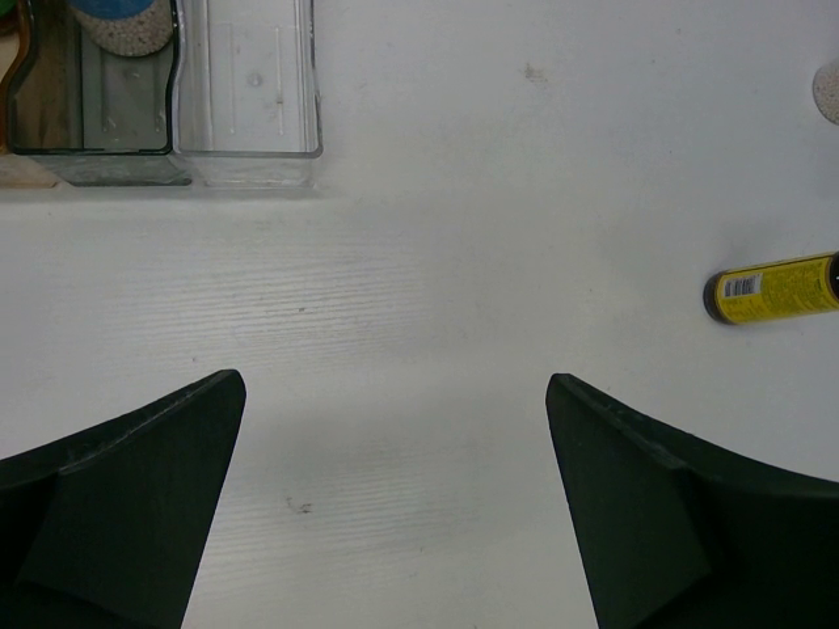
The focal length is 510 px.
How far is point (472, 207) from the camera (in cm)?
37.0
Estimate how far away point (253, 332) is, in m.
0.333
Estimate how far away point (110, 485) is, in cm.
8.6
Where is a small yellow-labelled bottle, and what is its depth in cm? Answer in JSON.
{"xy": [784, 288], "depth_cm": 33.2}
